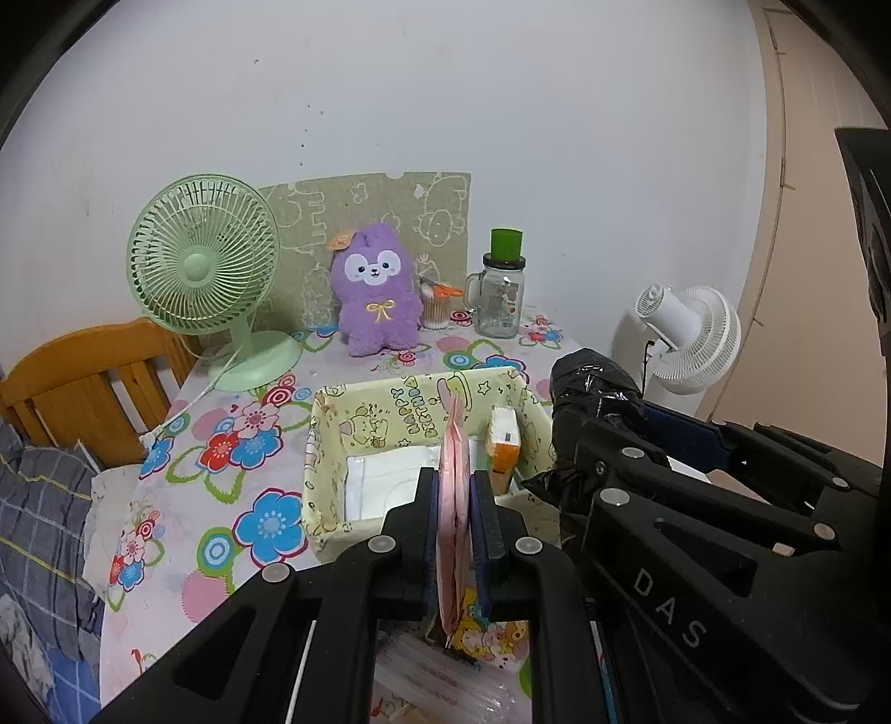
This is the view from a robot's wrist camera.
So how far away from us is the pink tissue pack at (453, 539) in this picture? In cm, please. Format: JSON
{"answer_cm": 10.1}
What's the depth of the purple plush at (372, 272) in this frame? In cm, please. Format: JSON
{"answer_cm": 50.9}
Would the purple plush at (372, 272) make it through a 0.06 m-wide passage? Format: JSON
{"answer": false}
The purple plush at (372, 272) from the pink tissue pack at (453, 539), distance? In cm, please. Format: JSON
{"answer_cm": 48.5}
